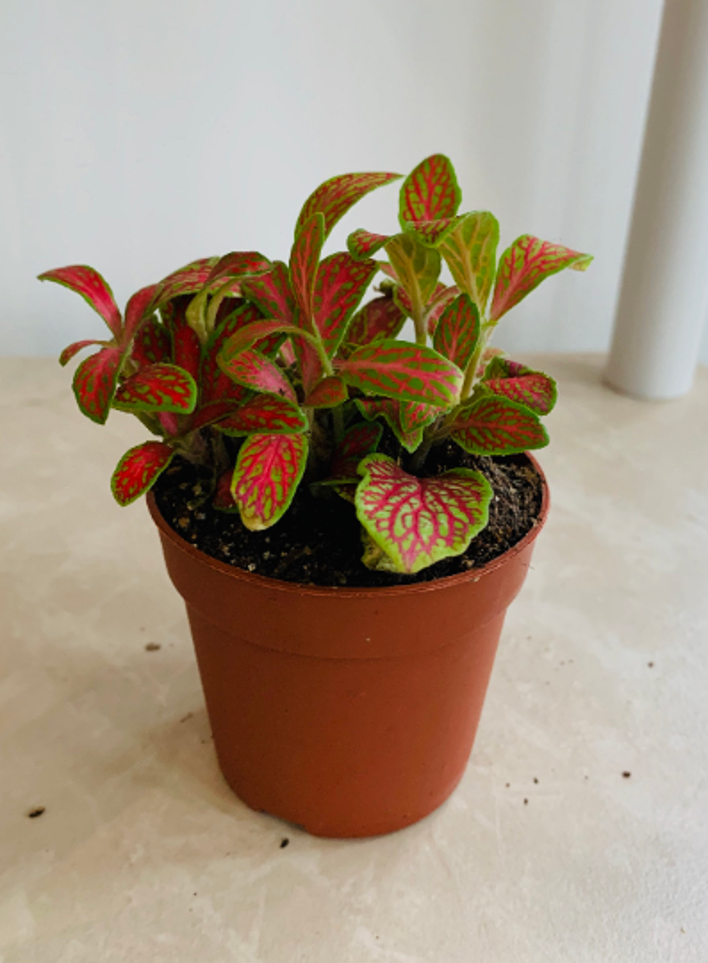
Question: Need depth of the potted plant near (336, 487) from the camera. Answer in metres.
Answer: 0.263 m

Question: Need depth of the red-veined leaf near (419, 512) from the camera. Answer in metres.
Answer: 0.239 m

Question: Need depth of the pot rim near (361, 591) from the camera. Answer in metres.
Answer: 0.253 m

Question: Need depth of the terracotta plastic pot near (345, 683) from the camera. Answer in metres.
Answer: 0.271 m

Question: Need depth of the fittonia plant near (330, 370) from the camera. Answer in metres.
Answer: 0.254 m

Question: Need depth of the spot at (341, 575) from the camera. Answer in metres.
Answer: 0.260 m

